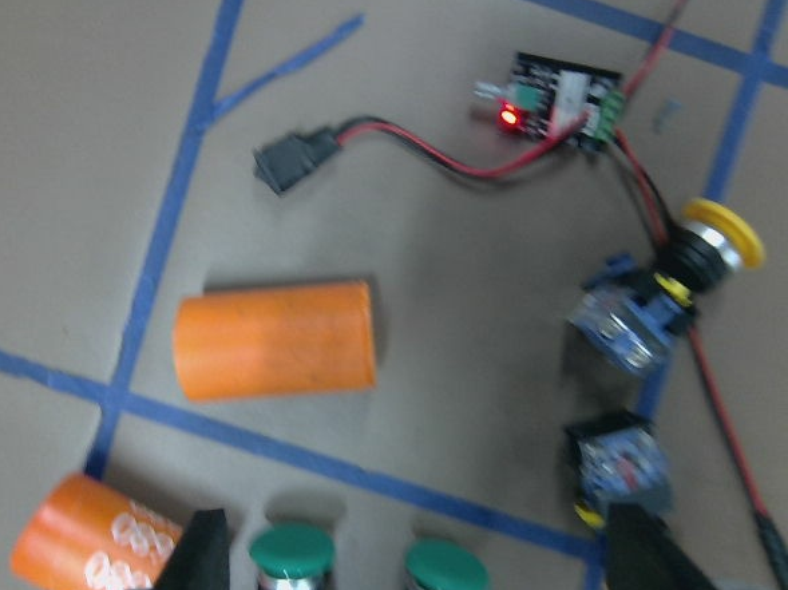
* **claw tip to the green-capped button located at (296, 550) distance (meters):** 0.13
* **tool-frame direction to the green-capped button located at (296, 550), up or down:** down
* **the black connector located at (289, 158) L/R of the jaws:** left
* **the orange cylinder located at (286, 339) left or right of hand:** left
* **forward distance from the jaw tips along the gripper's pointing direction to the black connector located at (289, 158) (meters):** 0.13
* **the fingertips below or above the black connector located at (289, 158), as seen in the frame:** below
